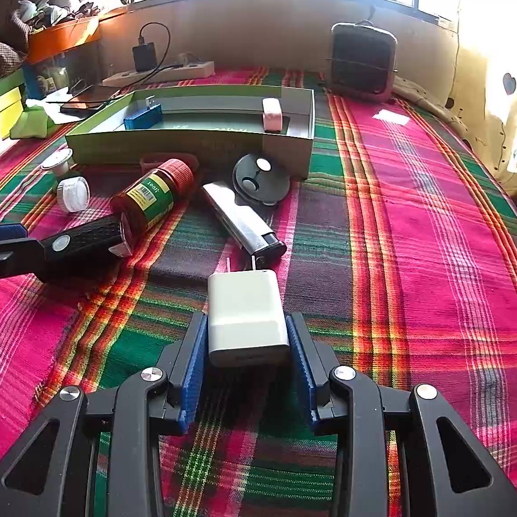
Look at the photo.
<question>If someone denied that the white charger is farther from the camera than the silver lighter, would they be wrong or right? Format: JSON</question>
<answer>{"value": "right"}</answer>
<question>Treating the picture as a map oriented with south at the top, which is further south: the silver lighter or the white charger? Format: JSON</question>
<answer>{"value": "the silver lighter"}</answer>
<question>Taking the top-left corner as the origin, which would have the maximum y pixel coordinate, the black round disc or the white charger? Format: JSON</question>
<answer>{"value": "the white charger"}</answer>
